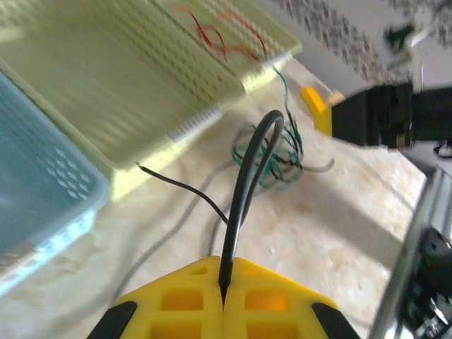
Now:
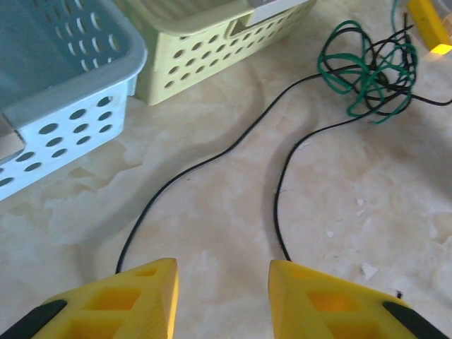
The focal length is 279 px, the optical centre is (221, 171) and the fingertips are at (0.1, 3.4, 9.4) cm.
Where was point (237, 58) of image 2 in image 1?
[173, 159]
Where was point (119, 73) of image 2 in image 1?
[91, 205]
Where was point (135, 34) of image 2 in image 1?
[98, 174]
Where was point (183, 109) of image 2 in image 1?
[136, 200]
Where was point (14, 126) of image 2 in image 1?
[33, 246]
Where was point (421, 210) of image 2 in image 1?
[320, 249]
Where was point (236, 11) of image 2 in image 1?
[162, 144]
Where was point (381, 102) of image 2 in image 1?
[281, 174]
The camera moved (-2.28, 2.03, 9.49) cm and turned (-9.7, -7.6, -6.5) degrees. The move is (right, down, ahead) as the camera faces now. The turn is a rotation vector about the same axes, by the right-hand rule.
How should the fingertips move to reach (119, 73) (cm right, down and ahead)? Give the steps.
Match in image 1: (91, 205)
Lens distortion: small
With the camera's turn undone = (91, 205) rotated by (9.7, 7.6, 6.5) degrees = (134, 145)
Disparity in y = 145 - 73 = 72 px
Pixels from centre = 145 - 171 = -26 px
Depth = (focal length · move down - pixels from centre · move ahead) / disparity = (279 · 2.03 - (-26) · 9.49) / 72 = (566.37 - (-246.74)) / 72 = 813.11 / 72 = 11.3 cm
Right of the camera = (x - centre x) · depth / focal length = (119 - 221) · 11.3 / 279 = -4.1 cm
Down from the camera = (y - centre y) · depth / focal length = (73 - 171) · 11.3 / 279 = -4.0 cm
From the fingertips = (right, down, depth) - fingertips = (-4.1, -4.0, 11.3) - (0.1, 3.4, 9.4) = (-4.2, -7.4, 1.9) cm
Between the fingers? no
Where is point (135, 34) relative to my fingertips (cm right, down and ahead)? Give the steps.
Match in image 1: (98, 174)
Lens distortion: small
With the camera's turn undone = (98, 174) rotated by (9.7, 7.6, 6.5) degrees = (141, 116)
Disparity in y = 116 - 34 = 82 px
Pixels from centre = 116 - 171 = -55 px
Depth = (focal length · move down - pixels from centre · move ahead) / disparity = (279 · 2.03 - (-55) · 9.49) / 82 = (566.37 - (-521.95)) / 82 = 1088.32 / 82 = 13.3 cm
Right of the camera = (x - centre x) · depth / focal length = (135 - 221) · 13.3 / 279 = -4.1 cm
Down from the camera = (y - centre y) · depth / focal length = (34 - 171) · 13.3 / 279 = -6.5 cm
From the fingertips = (right, down, depth) - fingertips = (-4.1, -6.5, 13.3) - (0.1, 3.4, 9.4) = (-4.2, -9.9, 3.9) cm
Between the fingers? no
